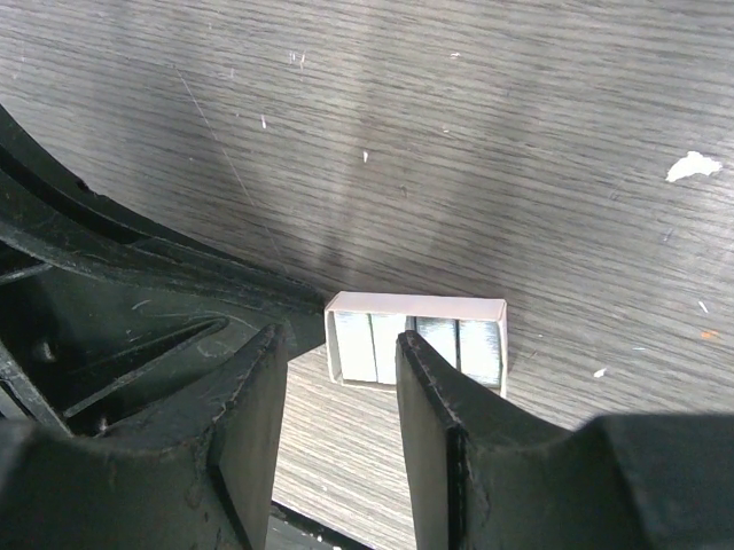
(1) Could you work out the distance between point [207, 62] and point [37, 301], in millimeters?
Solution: about 86 mm
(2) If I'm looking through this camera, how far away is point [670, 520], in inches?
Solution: about 1.2 in
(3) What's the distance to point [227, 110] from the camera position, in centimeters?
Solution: about 15.6 cm
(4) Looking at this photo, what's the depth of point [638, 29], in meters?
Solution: about 0.112 m
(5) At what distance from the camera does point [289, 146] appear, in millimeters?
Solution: about 154 mm
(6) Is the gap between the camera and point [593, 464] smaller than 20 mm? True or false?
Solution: false
